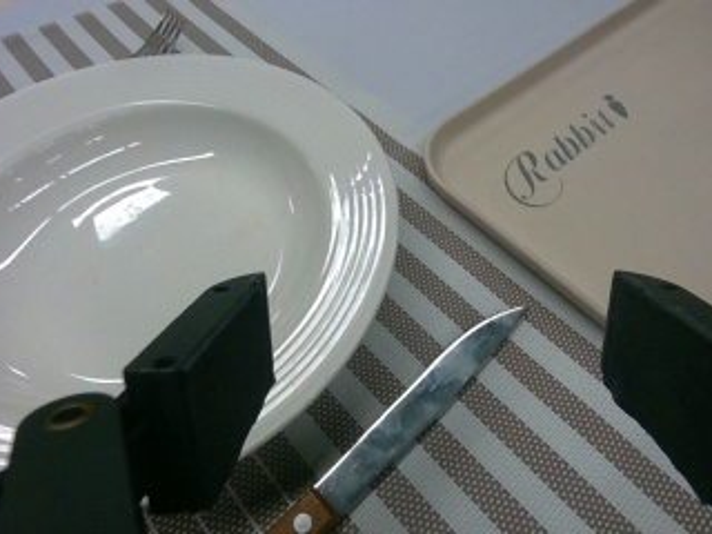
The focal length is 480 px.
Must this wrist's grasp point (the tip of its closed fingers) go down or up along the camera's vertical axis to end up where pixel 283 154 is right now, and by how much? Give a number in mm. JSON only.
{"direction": "up", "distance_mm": 61}

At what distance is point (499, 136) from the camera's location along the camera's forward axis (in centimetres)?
25.5

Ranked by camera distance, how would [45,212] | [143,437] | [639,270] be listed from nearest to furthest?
[143,437] < [639,270] < [45,212]

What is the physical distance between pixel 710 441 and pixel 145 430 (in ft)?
0.245

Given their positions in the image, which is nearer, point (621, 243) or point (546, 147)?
point (621, 243)

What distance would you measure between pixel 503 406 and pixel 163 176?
0.191 metres

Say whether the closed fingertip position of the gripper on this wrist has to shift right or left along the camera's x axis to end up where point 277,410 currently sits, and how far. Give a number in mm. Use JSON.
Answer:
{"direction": "left", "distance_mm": 45}

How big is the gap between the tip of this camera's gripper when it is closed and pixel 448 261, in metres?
0.108

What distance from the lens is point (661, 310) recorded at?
0.221 feet

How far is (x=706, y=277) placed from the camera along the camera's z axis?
20.0cm

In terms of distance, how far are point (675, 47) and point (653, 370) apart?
0.310 meters

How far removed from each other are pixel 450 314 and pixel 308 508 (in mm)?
91

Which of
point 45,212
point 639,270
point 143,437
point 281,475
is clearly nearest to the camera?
point 143,437

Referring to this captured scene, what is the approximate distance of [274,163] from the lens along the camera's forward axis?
0.775ft

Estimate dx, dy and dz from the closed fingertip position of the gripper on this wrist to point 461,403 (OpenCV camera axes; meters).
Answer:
(0.020, 0.044, 0.068)

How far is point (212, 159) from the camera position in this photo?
24.7 centimetres

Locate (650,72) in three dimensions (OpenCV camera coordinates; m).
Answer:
(0.179, -0.118, 0.276)

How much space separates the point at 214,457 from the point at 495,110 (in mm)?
244

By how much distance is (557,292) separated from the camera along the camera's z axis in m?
0.203

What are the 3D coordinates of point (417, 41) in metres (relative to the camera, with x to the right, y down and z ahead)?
(0.041, -0.150, 0.318)

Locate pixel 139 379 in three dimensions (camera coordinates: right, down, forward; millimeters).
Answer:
(-28, 15, 66)

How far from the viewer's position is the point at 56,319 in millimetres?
205

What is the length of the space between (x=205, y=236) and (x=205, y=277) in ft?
0.071

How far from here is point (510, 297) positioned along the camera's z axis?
20.4 centimetres

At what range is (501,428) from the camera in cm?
17.4

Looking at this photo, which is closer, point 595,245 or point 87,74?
point 595,245

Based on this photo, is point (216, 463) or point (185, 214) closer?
point (216, 463)
